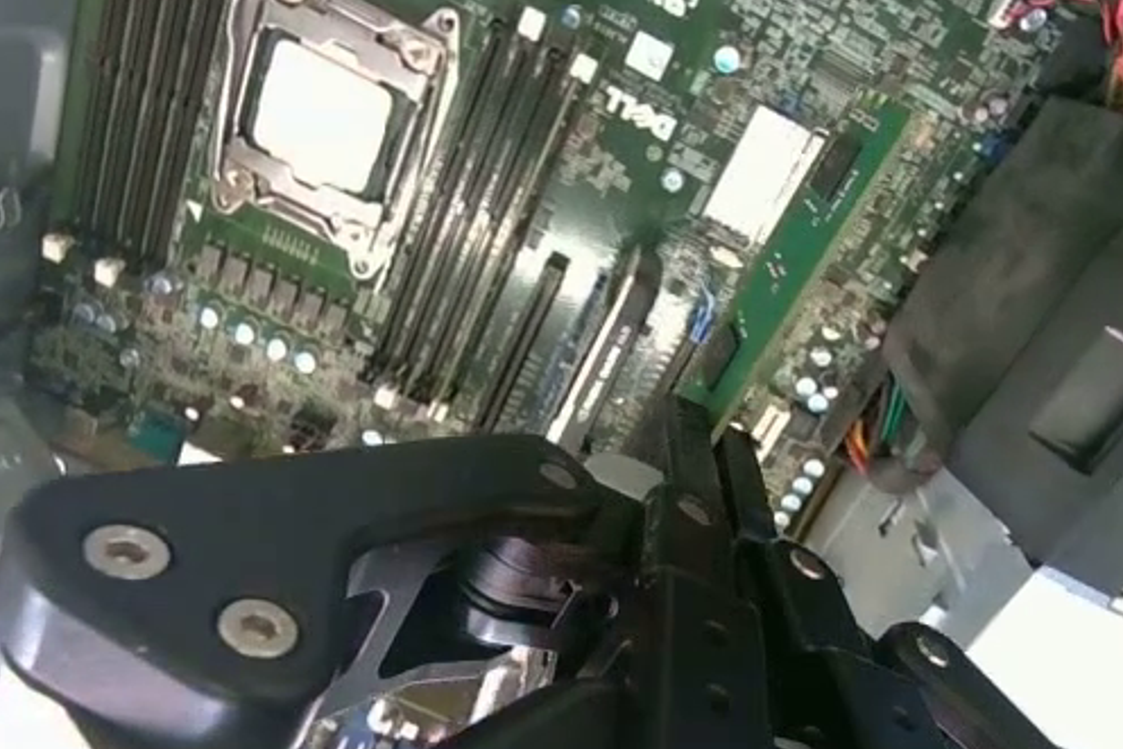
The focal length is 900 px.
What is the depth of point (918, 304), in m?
0.30
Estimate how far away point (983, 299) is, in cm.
25.9
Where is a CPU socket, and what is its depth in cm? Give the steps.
Position in the image: (338, 89)
Opposite edges: (223, 95), (433, 152)
Span in the image = sqrt((433 - 223)^2 + (152 - 95)^2) = 218 px
Physical span ≈ 7.6 cm
Distance = focal length * physical span / span in the image = 900 * 7.6 / 218 = 31.4 cm
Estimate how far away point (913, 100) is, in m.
0.31
